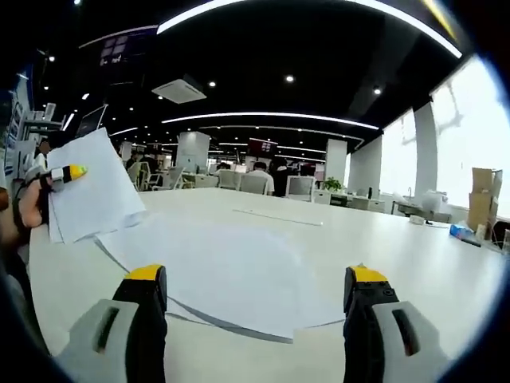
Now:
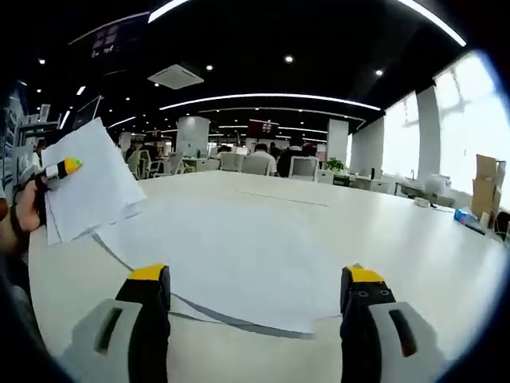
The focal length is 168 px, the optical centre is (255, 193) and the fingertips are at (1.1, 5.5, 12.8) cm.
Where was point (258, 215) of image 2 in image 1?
[254, 233]
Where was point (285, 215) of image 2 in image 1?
[280, 233]
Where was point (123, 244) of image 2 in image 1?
[123, 251]
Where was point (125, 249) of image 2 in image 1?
[125, 255]
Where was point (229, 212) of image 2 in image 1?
[227, 229]
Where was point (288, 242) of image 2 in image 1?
[281, 258]
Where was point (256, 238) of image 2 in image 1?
[251, 254]
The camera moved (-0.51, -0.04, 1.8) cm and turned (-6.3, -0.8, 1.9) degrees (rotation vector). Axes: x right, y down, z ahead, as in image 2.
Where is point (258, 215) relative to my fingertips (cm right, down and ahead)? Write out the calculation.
Match in image 1: (254, 233)
Lens distortion: small
Corrected for the turn = (254, 233) rotated by (6.3, 0.8, -1.9) degrees = (257, 214)
Parallax in x = 257 − 258 = -1 px, too small to triangulate
Depth ≈ 34.2 cm
Right of the camera = (x − centre x) × depth / focal length = (258 − 255) × 34.2 / 168 = 0.6 cm
Down from the camera = (y − centre y) × depth / focal length = (215 − 193) × 34.2 / 168 = 4.5 cm
Offset = (right, down, depth) − fingertips = (0.6, 4.5, 34.2) − (1.1, 5.5, 12.8) = (-0.5, -1.0, 21.4) cm
Between the fingers? no
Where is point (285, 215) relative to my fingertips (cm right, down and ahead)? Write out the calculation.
Match in image 1: (280, 233)
Lens distortion: small
Corrected for the turn = (280, 233) rotated by (6.3, 0.8, -1.9) degrees = (283, 213)
Parallax in x = 283 − 285 = -2 px, too small to triangulate
Depth ≈ 35.8 cm
Right of the camera ≈ 6.6 cm
Down from the camera ≈ 4.8 cm
Offset = (right, down, depth) − fingertips = (6.6, 4.8, 35.8) − (1.1, 5.5, 12.8) = (5.5, -0.7, 23.0) cm
Between the fingers? no
